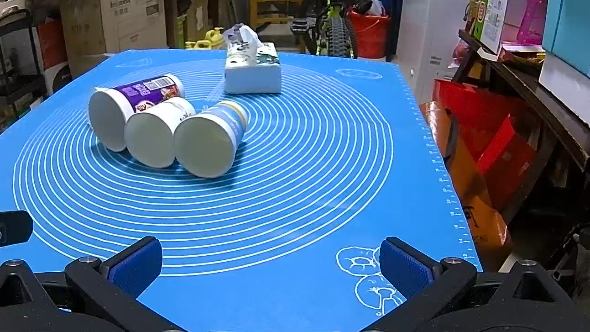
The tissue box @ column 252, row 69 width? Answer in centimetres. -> roughly 8.4 cm
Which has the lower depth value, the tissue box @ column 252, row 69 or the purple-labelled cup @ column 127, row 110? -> the purple-labelled cup
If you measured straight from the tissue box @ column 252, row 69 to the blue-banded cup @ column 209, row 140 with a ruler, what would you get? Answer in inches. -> roughly 8.6 in
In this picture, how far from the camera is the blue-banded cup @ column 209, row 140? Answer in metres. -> roughly 0.334 m
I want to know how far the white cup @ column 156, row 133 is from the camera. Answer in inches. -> roughly 13.7 in
